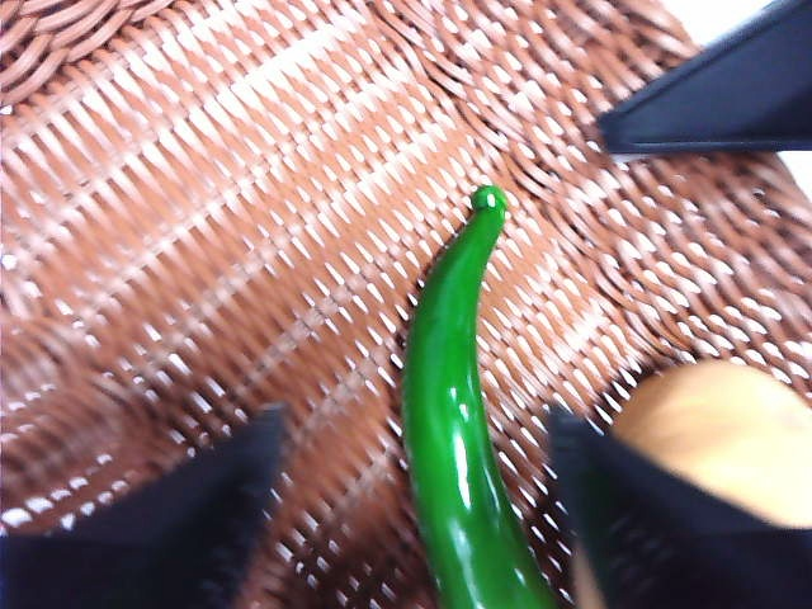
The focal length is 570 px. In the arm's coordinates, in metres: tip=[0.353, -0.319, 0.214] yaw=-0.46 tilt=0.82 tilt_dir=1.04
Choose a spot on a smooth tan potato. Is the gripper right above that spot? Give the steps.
Smooth tan potato: pixel (717, 424)
Where the gripper would land: (415, 421)
Offset right in the image ≈ 0.062 m
Offset up in the image ≈ -0.004 m
Image right, in the arm's axes = (cos(yaw), sin(yaw)) = (cos(-0.46), sin(-0.46)) = (0.896, -0.444)
Image up, in the arm's axes = (-sin(yaw), cos(yaw)) = (0.444, 0.896)
Move = offset right × image right + offset up × image up = 0.062 × (0.896, -0.444) + (-0.004) × (0.444, 0.896) = (0.054, -0.031) m
Goal = tip + move = (0.353, -0.319) + (0.054, -0.031) = (0.407, -0.350) m
Length of the move = √(0.054² + (-0.031)²) = 0.062 m
Lined up (within 0.02 m)? 0.062 ≥ 0.02, so no
